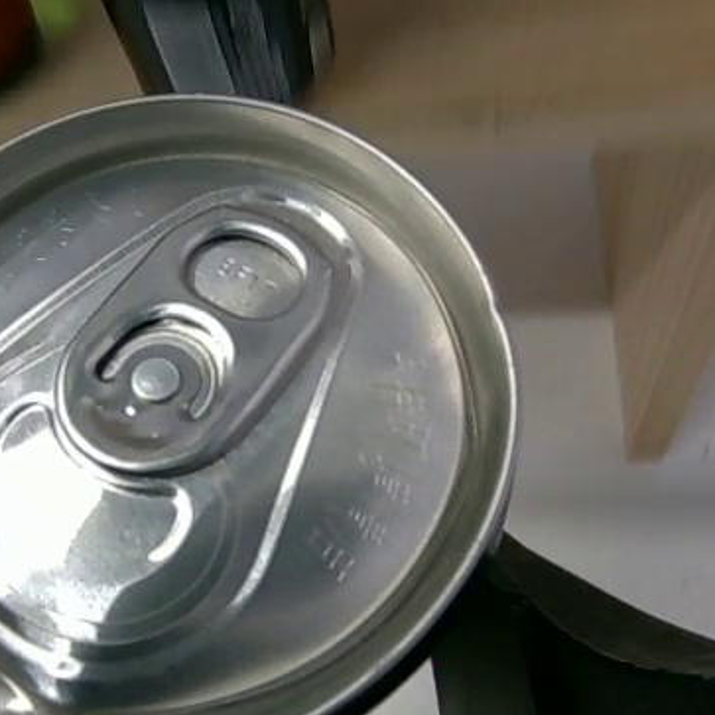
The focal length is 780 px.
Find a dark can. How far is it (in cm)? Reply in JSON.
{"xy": [219, 12], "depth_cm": 18.1}
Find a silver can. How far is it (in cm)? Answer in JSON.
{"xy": [166, 420], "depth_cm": 9.0}
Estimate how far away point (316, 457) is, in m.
0.09
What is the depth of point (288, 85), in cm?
20.4
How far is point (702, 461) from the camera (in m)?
0.36
